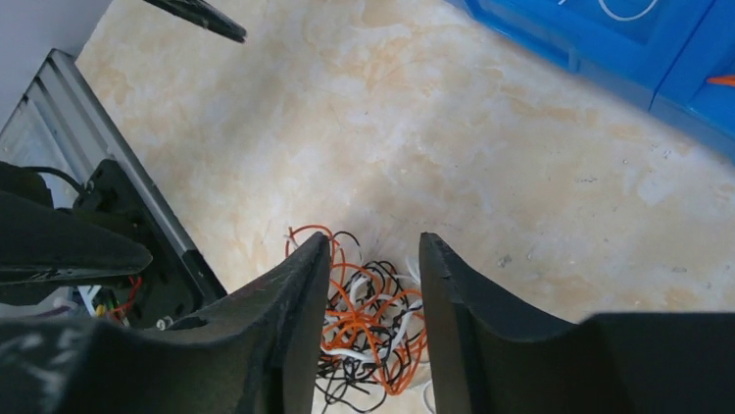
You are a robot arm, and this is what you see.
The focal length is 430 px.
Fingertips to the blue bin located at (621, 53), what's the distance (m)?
The fingertips are 0.136 m from the blue bin located at (621, 53).

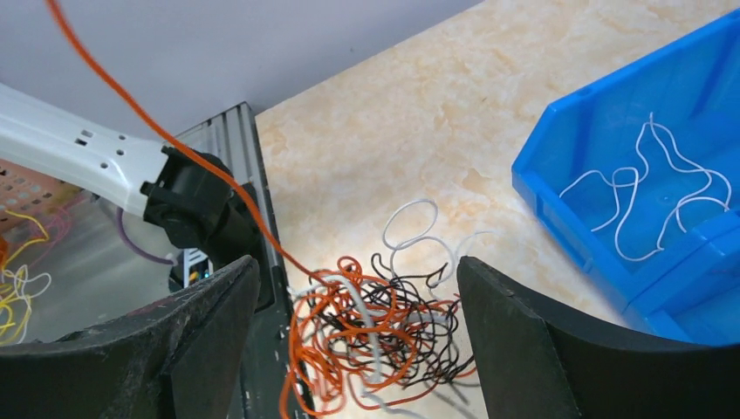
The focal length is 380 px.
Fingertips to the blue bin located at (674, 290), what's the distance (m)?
The fingertips are 0.219 m from the blue bin located at (674, 290).

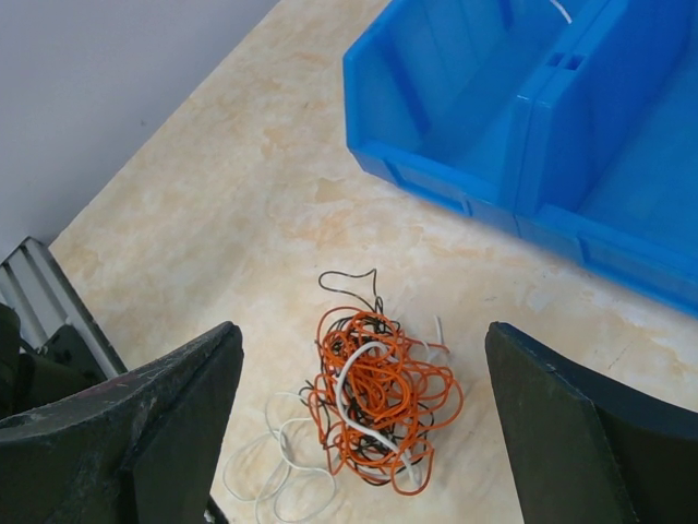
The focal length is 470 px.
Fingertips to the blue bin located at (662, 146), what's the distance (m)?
The fingertips are 0.284 m from the blue bin located at (662, 146).

